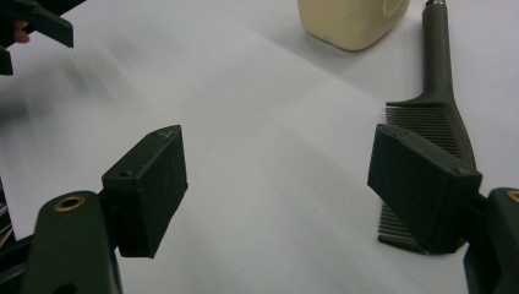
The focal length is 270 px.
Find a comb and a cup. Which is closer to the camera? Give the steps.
Comb: pixel (438, 123), depth ~ 18.4 cm
Cup: pixel (351, 21), depth ~ 21.7 cm
Compare the depths: 18.4 < 21.7
Closer to the camera: comb
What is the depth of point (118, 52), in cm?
34.7
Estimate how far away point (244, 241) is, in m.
0.178
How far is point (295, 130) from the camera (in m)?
0.218
